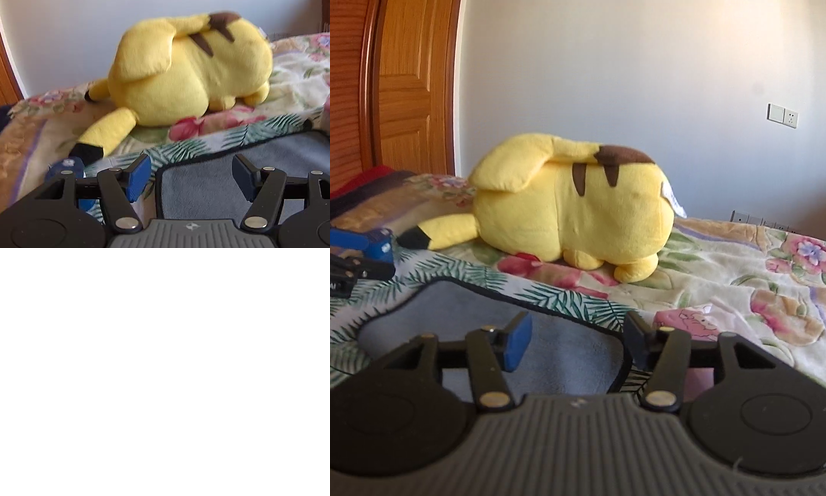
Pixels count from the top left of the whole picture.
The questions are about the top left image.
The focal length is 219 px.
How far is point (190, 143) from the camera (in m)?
0.383
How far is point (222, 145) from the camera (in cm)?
36.9
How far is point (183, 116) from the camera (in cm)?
45.6
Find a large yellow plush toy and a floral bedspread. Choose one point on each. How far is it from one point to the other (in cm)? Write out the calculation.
Large yellow plush toy: pixel (191, 69), depth ≈ 44.6 cm
Floral bedspread: pixel (323, 63), depth ≈ 64.1 cm
Difference in the image plane ≈ 45.3 cm
Depth difference = 64.1 - 44.6 = 19.5 cm
Straight-line distance = √(difference in the image plane² + depth difference²) = √(45.3² + 19.5²) = 49.3 cm
